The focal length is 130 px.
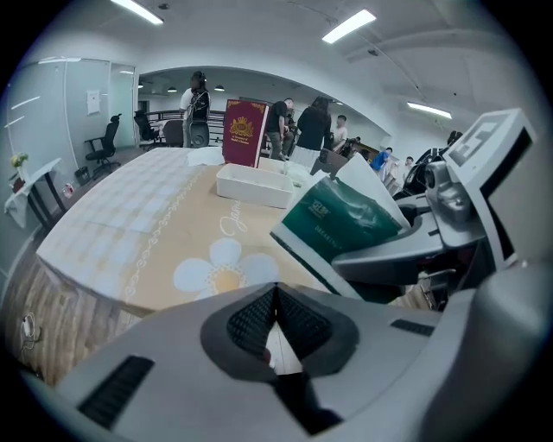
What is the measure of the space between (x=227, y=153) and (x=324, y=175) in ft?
1.76

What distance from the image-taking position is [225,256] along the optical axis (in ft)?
0.73

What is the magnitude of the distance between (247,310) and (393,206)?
15.0 cm

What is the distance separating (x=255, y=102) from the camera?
36.6 cm

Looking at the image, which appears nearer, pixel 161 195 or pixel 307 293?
pixel 307 293

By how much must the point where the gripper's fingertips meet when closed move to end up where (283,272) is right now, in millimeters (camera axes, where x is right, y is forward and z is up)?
(5, 121, -42)

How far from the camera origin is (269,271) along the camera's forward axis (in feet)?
0.74

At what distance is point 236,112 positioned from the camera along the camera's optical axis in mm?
402

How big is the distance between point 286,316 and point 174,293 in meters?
0.17

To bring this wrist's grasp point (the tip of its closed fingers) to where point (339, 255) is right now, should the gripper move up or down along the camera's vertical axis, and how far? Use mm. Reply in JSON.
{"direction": "up", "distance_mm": 19}

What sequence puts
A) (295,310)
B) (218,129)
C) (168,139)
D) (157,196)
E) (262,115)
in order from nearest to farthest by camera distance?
(295,310) → (157,196) → (262,115) → (168,139) → (218,129)

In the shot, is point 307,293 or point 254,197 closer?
point 307,293

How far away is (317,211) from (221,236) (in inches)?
8.09

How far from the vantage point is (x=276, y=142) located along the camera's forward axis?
218.2 centimetres

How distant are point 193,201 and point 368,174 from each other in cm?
36.5

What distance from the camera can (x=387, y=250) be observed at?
8.0cm

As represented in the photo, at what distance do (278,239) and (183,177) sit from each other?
434mm

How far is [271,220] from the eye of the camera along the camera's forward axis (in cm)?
33.0

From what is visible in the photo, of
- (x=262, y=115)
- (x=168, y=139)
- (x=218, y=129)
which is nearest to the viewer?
(x=262, y=115)

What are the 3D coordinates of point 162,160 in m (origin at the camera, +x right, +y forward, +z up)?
(-0.517, 0.445, 0.276)

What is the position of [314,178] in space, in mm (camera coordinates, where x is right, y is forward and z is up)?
(36, 117, 41)

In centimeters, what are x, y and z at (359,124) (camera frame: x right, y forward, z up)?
(277.3, 333.5, 322.6)

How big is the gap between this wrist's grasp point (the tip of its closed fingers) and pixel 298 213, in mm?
63

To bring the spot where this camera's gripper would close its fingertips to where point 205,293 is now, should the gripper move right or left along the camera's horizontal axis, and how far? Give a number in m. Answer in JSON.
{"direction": "left", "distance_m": 0.115}

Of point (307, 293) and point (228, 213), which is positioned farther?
point (228, 213)

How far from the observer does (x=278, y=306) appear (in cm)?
9.7

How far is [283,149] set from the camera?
98.13 inches
